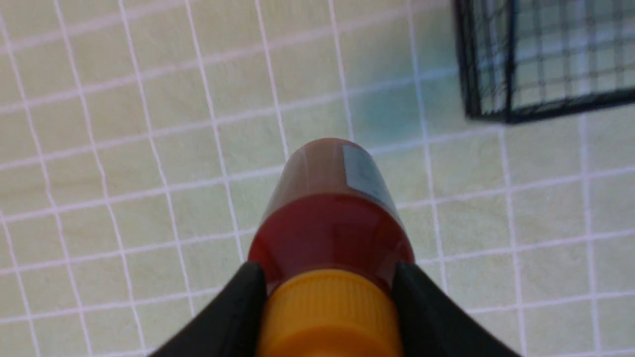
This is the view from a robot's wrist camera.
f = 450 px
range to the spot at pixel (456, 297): 31 centimeters
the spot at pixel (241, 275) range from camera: 11 centimeters
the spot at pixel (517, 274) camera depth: 31 centimeters
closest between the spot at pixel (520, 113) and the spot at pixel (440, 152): the spot at pixel (520, 113)
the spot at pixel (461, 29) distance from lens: 28 centimeters
